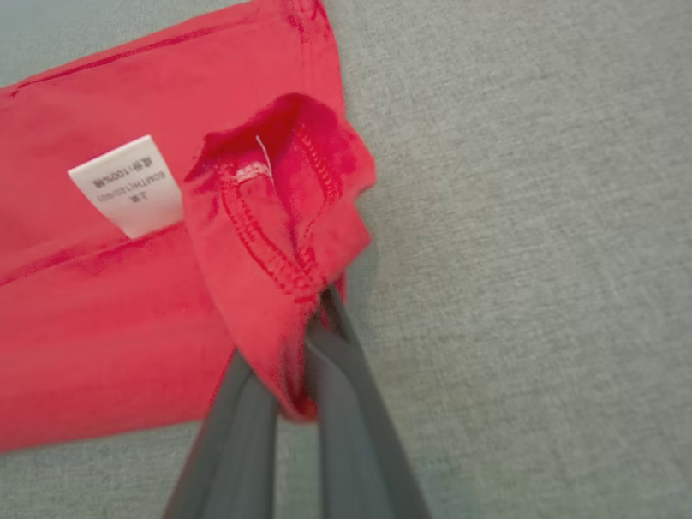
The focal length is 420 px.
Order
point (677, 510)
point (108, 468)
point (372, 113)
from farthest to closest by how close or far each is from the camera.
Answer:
1. point (372, 113)
2. point (108, 468)
3. point (677, 510)

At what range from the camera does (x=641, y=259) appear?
0.449 ft

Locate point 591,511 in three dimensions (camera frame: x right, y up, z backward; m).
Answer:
(0.065, -0.067, -0.116)

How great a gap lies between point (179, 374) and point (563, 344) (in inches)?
4.74

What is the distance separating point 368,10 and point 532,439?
0.194 meters

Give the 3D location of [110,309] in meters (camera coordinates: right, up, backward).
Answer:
(-0.088, -0.019, -0.147)

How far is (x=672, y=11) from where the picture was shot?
0.576 feet

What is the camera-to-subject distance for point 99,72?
0.213 meters

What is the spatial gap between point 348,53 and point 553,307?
0.452 feet

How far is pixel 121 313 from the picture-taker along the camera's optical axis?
0.146m

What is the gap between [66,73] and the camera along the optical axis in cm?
21.8

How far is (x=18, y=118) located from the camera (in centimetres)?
20.7

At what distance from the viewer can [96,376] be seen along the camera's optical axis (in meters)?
0.136

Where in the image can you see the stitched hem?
[277,231]

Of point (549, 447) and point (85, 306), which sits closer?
point (549, 447)

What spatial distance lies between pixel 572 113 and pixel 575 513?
13.1 cm

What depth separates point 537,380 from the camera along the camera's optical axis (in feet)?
0.421

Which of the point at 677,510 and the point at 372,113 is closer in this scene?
the point at 677,510
